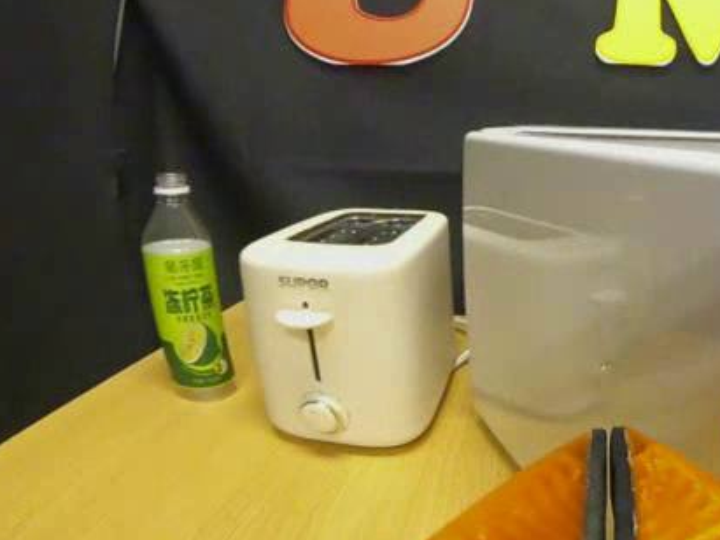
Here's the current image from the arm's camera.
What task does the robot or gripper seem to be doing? Possibly approaching the toaster; it's not clear
the depth at pixel column 657, row 25, in m? Its depth is about 0.600 m.
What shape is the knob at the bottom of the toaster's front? The knob is round.
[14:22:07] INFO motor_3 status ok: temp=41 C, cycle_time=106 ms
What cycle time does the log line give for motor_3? 106 ms
The white toaster at column 344, row 326 and pixel column 326, row 63: which is further from the camera? It would be pixel column 326, row 63.
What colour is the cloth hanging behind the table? Black
In this picture, how far from the camera is the green-labelled drink bottle at column 183, row 293, in m? I'd estimate 0.429 m.
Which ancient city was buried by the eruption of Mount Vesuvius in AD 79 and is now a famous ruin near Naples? The city was Pompeii.
